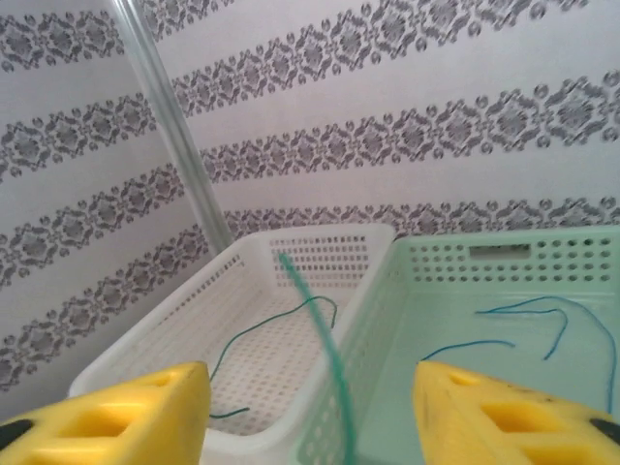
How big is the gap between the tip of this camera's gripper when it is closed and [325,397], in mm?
235

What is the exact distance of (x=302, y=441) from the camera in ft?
0.902

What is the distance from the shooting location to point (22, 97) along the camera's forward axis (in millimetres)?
548

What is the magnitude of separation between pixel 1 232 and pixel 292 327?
431mm

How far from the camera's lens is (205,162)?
755 mm

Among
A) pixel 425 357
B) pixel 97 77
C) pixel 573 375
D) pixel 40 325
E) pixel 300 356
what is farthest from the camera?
pixel 97 77

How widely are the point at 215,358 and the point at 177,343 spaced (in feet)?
0.194

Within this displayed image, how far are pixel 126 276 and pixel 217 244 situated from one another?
0.660ft

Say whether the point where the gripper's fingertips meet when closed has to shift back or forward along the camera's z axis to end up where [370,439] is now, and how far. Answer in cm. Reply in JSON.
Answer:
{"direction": "forward", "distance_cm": 25.5}

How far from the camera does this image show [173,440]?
6.8 cm

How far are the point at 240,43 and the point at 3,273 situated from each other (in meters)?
0.482

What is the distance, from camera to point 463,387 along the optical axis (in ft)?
0.246

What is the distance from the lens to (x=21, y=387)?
554 millimetres

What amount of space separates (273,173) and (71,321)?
40.9cm

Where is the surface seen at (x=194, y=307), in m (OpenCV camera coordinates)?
(-0.156, 0.095, 0.511)

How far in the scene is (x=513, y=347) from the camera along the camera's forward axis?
0.397 metres

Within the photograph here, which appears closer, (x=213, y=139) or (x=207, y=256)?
(x=213, y=139)

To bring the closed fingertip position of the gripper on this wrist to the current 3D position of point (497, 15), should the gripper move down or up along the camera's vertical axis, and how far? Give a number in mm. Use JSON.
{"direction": "up", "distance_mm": 267}

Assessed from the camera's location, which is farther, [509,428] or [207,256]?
[207,256]

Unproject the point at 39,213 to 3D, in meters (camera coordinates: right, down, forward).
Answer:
(-0.408, -0.035, 0.568)

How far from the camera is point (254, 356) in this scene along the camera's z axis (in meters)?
0.500

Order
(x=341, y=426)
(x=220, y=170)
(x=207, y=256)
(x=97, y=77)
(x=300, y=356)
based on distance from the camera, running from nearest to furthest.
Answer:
(x=341, y=426), (x=300, y=356), (x=97, y=77), (x=220, y=170), (x=207, y=256)

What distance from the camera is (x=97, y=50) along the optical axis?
627 millimetres

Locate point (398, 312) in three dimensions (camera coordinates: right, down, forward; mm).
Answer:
(112, 96, 481)

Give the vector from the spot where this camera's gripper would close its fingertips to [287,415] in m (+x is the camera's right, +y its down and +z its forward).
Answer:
(-0.017, 0.091, 0.175)

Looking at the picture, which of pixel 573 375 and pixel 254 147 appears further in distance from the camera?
pixel 254 147

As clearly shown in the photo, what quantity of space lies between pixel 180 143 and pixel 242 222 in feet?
0.636
